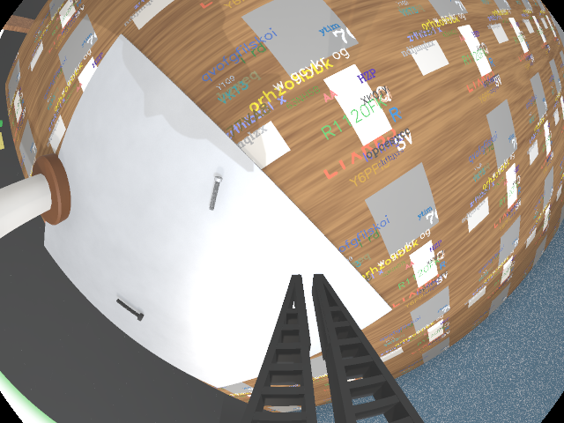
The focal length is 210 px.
**In the tool frame, what's the up-or-down component of the offset to the bolt at (215, 192) from the tool axis in cm? Tell me briefly.**
A correction of 2.2cm up.

**Left of the end effector or right of it, where's the bolt at (129, 308)? Tell me briefly.**
Left, no doubt.

**Tell me the horizontal and vertical moves to align the end effector with point (104, 209). Answer in cm. Answer in a sentence.**
Correction is 19.5cm to the left and 0.7cm up.

**Is point (500, 225) within a radius of 20cm around the gripper fingertips?**
No.

**How far is the bolt at (215, 192) laterally from where the fingertips are in cm? Tell me briefly.**
About 6.1cm to the left, I think.

**What's the spacing between the jaw tips and point (304, 257) in cm? Answer in a sentence.**
That's about 8.9cm.

**Given the gripper's current pointing direction, how far ahead of the fingertips is the bolt at (129, 308) in cm? Tell me briefly.**
7.4cm in the pointing direction.

